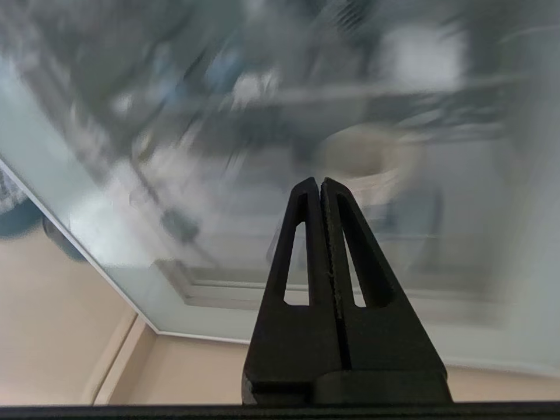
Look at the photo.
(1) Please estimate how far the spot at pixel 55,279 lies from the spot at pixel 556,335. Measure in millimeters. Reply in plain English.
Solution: It comes to 601 millimeters.
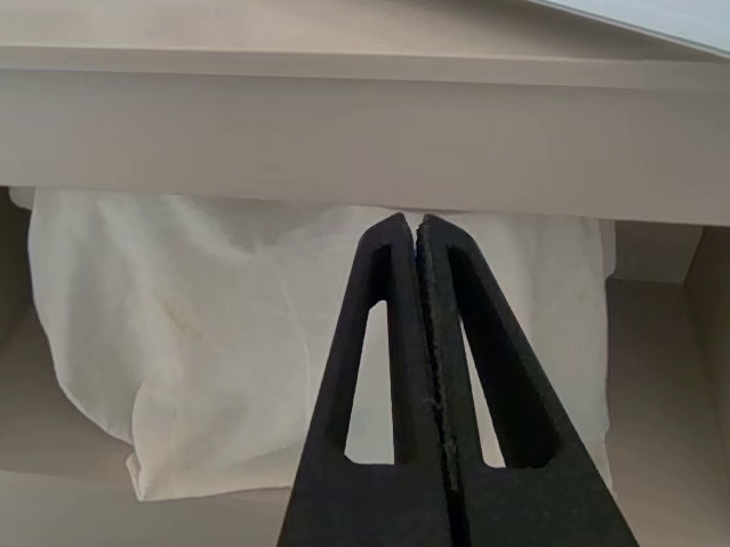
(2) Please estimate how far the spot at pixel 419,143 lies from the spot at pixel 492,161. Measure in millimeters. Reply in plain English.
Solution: It comes to 42 millimeters.
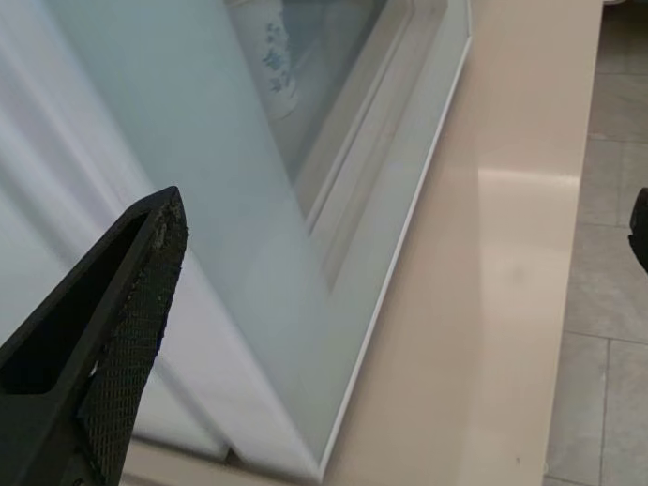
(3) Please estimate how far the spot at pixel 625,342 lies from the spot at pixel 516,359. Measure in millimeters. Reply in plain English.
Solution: It comes to 1155 millimeters.
